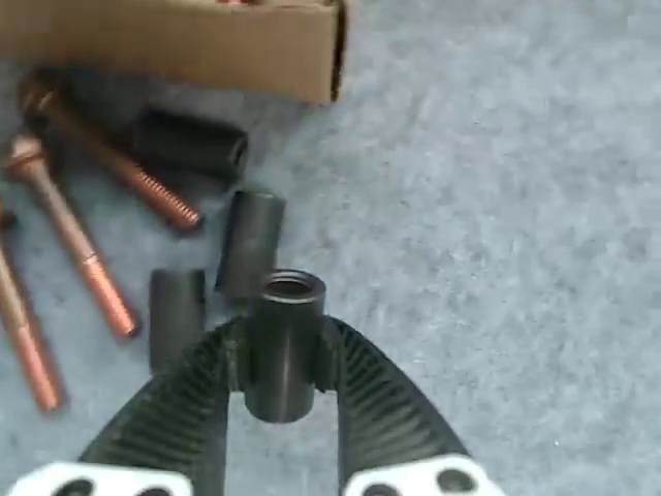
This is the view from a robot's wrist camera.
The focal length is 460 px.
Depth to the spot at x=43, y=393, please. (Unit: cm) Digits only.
15.5
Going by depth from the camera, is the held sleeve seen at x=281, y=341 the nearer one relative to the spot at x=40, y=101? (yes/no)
Yes
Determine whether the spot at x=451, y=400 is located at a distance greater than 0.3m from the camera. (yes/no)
No
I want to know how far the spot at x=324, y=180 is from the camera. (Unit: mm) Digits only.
169
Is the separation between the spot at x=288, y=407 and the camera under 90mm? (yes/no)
No
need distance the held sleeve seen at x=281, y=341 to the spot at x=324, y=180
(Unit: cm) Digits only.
7.5
